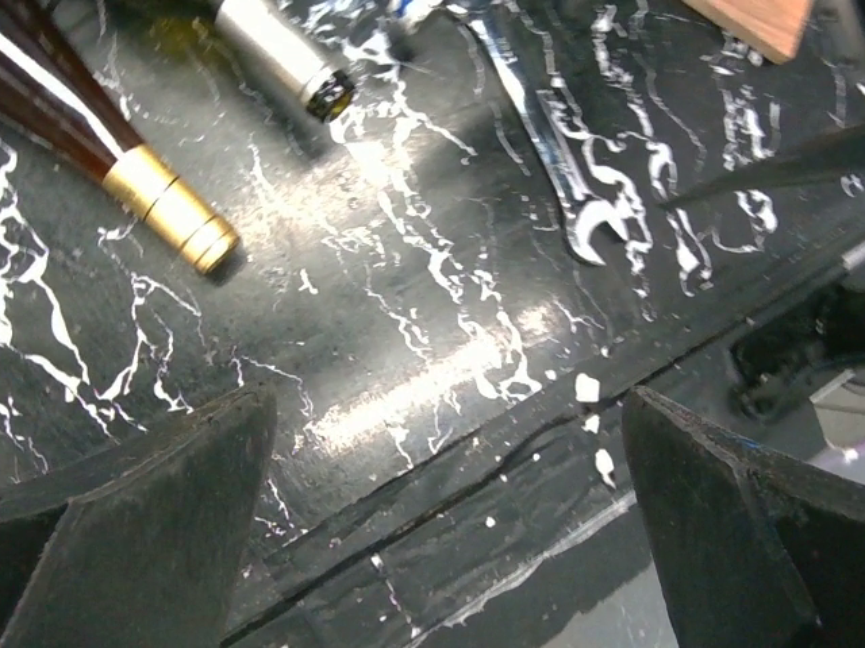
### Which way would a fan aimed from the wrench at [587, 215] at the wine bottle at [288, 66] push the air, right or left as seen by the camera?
Left

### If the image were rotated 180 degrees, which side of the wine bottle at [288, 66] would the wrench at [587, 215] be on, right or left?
Left

